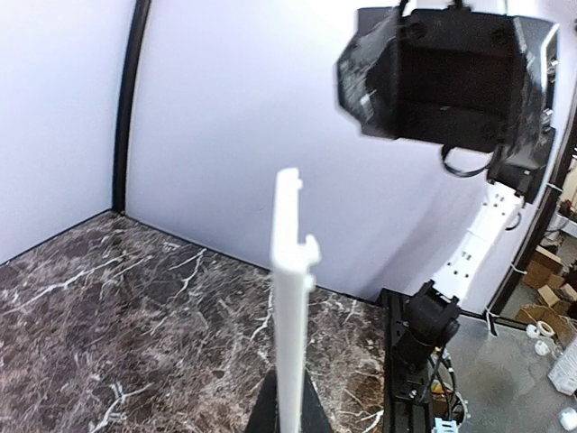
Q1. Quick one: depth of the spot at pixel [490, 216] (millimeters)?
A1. 388 mm

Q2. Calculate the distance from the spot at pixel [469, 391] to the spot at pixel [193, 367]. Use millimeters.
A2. 457 mm

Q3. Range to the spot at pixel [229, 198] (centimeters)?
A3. 70.7 cm

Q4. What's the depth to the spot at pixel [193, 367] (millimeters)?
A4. 384 mm

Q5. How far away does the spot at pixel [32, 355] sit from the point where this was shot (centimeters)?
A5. 30.0 cm

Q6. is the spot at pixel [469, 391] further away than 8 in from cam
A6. yes

